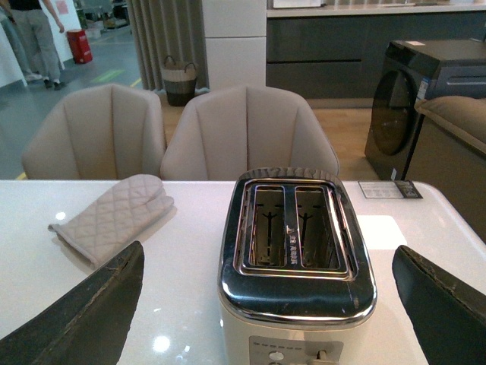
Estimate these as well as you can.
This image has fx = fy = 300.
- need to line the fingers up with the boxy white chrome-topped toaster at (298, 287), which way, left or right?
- Right, as far as I can tell.
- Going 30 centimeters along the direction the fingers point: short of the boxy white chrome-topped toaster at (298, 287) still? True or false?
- false
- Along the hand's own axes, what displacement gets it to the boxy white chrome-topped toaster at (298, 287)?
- You'd move 4.2 centimeters to the right, 14.9 centimeters down and 11.8 centimeters forward.
